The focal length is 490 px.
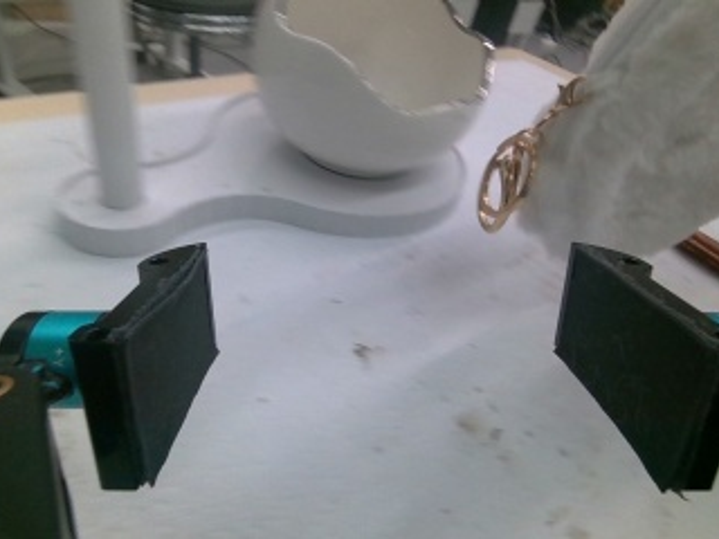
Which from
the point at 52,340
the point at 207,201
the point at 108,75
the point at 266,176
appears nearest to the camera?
the point at 52,340

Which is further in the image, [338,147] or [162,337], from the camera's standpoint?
[338,147]

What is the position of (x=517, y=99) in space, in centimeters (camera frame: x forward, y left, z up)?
(53.7, -17.3, 18.6)

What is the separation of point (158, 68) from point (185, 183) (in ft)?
6.098

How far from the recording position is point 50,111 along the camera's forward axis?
1.017ft

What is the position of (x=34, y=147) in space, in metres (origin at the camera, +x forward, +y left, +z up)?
(0.266, 0.184, 0.069)

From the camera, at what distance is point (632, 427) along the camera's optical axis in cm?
8.6

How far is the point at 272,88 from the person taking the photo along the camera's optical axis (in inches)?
9.69

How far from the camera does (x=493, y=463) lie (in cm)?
17.9

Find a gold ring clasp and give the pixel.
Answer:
(506, 176)

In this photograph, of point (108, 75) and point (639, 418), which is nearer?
point (639, 418)

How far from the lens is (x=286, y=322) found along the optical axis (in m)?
0.209

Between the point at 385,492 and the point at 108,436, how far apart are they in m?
0.115

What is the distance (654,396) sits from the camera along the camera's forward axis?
0.262 ft

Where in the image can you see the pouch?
[697,111]

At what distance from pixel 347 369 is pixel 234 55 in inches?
86.58

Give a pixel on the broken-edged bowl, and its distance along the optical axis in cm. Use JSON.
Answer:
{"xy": [374, 90], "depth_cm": 22.5}

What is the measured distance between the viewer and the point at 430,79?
1.008 feet

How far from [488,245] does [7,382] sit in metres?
0.263

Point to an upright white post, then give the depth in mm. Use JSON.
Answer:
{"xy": [108, 102], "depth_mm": 193}

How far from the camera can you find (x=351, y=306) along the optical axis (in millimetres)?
225
